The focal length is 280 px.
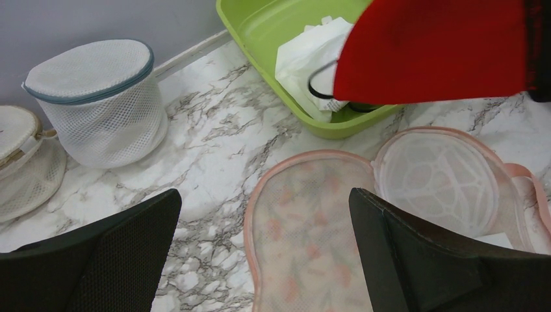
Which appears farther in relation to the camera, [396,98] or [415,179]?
[415,179]

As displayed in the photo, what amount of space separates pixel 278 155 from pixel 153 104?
0.197 metres

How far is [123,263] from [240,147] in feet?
1.152

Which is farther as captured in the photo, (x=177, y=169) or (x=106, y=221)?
(x=177, y=169)

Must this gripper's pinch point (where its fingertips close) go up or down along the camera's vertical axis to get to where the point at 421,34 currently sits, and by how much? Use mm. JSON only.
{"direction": "up", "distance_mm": 106}

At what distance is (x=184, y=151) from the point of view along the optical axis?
451mm

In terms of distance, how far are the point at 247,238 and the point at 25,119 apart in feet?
1.229

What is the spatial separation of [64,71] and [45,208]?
0.736 feet

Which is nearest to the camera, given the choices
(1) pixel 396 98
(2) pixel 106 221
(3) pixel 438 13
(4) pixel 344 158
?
(2) pixel 106 221

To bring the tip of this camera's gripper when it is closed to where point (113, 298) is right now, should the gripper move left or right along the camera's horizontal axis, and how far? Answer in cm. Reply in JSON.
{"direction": "left", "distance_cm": 4.4}

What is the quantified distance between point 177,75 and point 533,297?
0.557 meters

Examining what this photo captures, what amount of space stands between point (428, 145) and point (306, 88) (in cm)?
18.7

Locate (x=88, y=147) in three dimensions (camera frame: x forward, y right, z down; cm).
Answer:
(38.6, -26.2, -1.6)

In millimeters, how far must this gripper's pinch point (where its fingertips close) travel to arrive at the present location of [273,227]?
244

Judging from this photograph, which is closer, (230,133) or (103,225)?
(103,225)

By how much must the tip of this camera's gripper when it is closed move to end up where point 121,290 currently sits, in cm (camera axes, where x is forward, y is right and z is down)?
(-5.8, -4.4, 2.5)

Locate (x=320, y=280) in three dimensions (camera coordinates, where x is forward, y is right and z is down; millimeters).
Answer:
(348, 53, 150)

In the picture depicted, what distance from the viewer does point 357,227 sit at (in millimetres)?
137

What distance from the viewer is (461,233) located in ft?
1.138

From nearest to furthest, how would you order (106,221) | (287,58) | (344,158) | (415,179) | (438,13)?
(106,221) → (438,13) → (415,179) → (344,158) → (287,58)

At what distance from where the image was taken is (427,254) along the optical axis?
0.073 m

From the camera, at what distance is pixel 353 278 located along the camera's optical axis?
34.4 centimetres

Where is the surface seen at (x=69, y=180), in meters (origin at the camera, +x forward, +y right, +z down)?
(0.461, -0.345, 0.034)

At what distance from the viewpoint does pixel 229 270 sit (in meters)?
0.368

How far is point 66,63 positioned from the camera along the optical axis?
39.3cm

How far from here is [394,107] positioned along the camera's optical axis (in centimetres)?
34.4

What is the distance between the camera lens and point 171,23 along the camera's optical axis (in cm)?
49.6
